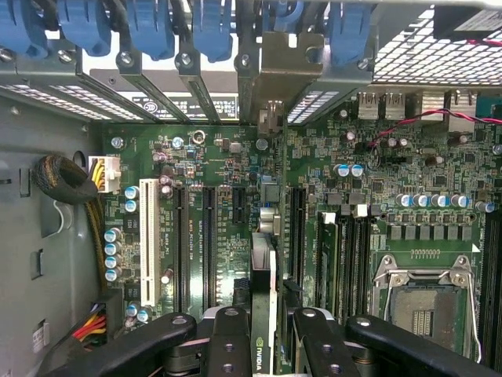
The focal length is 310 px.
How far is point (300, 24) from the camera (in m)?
0.10
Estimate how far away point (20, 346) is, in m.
0.15
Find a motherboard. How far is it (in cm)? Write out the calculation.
Pixel: (384, 228)
Edge pixels: (105, 207), (493, 242)
Span in pixels = sqrt((493 - 105)^2 + (242 - 207)^2) = 390 px
Real span: about 28.0 cm
Distance = focal length * real span / span in pixels = 310 * 28.0 / 390 = 22.3 cm
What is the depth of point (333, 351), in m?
0.08
